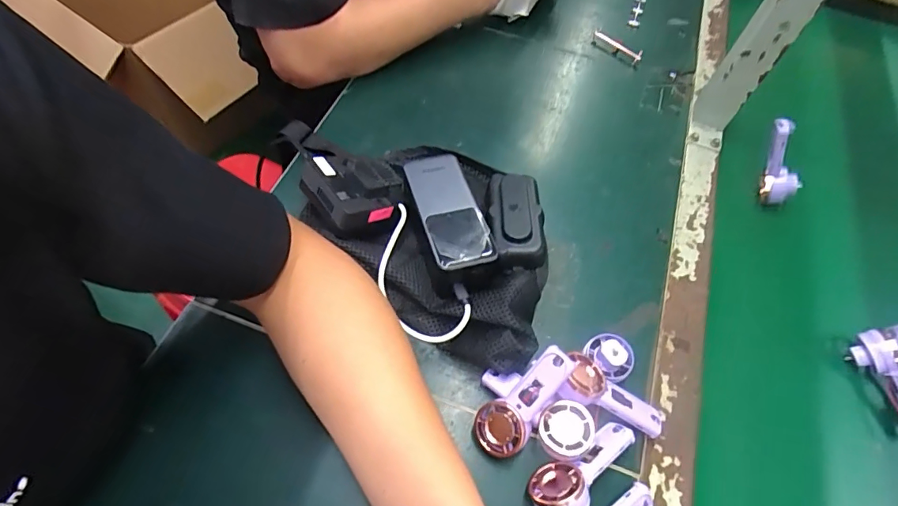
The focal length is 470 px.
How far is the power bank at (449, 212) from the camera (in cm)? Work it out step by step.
Endpoints: (431, 156), (470, 267)
Physical size ≈ 10.4 cm
Apparent size = √((470 - 431)² + (267 - 156)²) = 118 px
Distance = focal length · physical size / apparent size = 470 · 10.4 / 118 = 41.4 cm
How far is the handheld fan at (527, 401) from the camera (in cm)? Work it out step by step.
Endpoints: (556, 345), (485, 452)
Physical size ≈ 9.7 cm
Apparent size = √((556 - 485)² + (452 - 345)²) = 128 px
Distance = focal length · physical size / apparent size = 470 · 9.7 / 128 = 35.6 cm
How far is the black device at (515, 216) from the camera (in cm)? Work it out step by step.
Endpoints: (515, 174), (515, 246)
Physical size ≈ 6.8 cm
Apparent size = 246 - 174 = 72 px
Distance = focal length · physical size / apparent size = 470 · 6.8 / 72 = 44.4 cm
